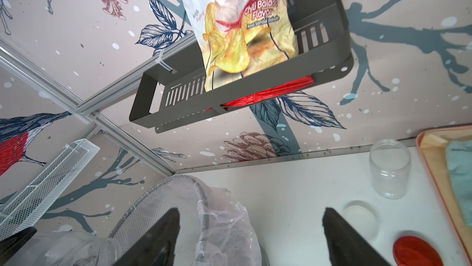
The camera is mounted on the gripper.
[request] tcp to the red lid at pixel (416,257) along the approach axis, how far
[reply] Estimated 10.8 cm.
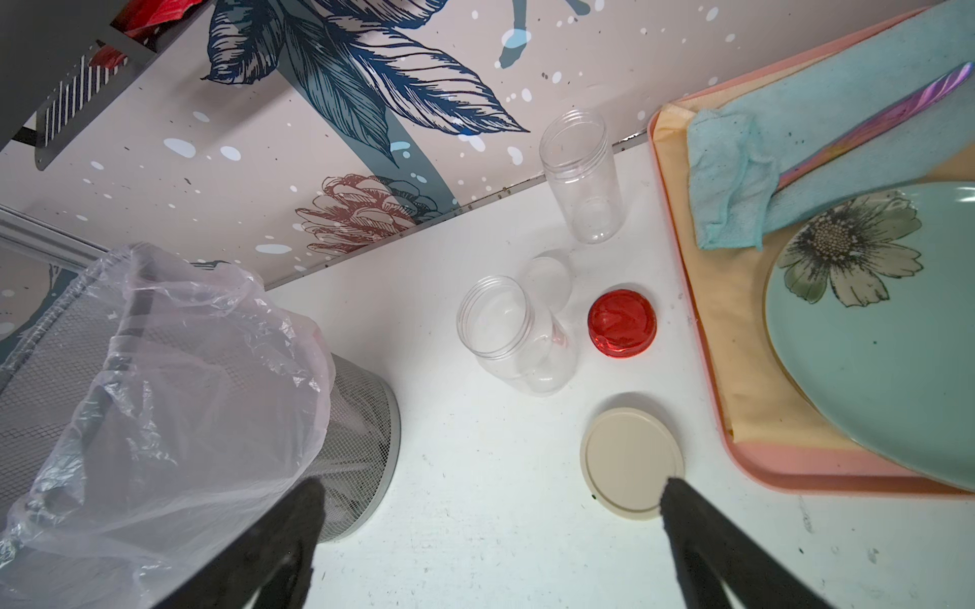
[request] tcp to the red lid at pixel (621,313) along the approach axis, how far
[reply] Estimated 23.3 cm.
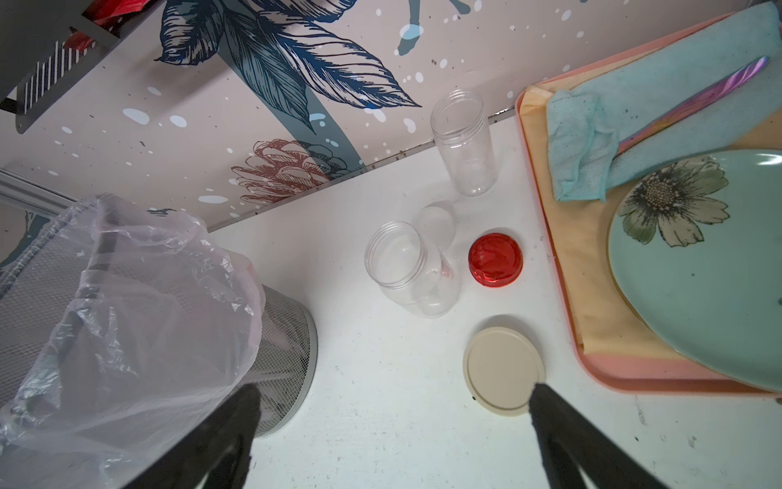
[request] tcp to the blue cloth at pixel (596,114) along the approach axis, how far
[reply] Estimated 30.3 cm.
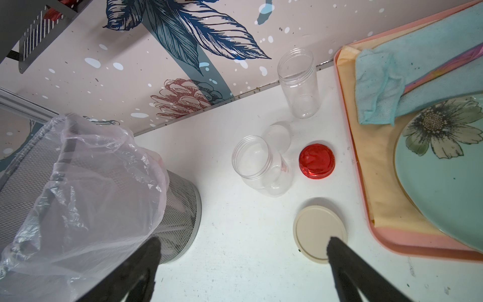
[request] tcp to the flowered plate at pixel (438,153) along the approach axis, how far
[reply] Estimated 15.4 cm.
